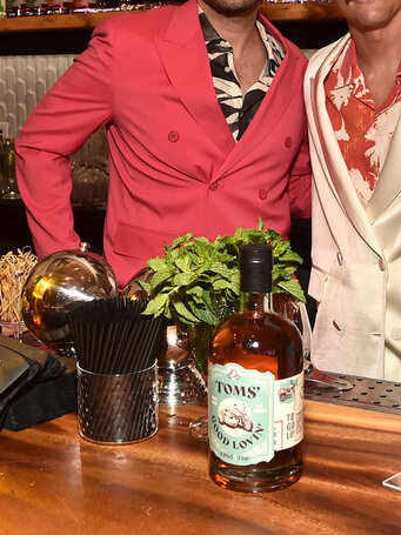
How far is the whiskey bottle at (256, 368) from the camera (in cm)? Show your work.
Opposite edges: (256, 243), (255, 492)
Actual size: about 28.2 cm
Size in pixels = sqrt((256 - 255)^2 + (492 - 243)^2) = 249 px
Focal length: about 970 px
Depth = focal length * actual size / size in pixels = 970 * 28.2 / 249 = 109.9 cm
